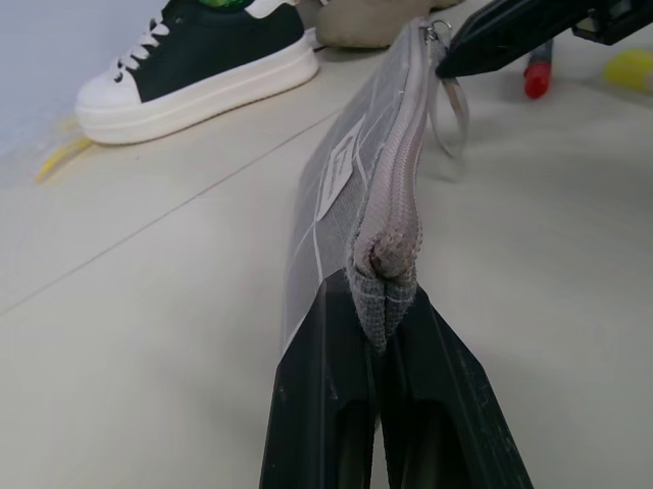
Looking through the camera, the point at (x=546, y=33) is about 19.5 cm away.
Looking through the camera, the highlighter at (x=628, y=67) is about 27.4 cm away.
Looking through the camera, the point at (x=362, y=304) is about 6.6 cm away.
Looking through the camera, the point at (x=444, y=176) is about 24.1 cm away.
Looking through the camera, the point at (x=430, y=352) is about 6.3 cm away.
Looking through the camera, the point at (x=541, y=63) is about 29.8 cm away.
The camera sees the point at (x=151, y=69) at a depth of 38.3 cm.
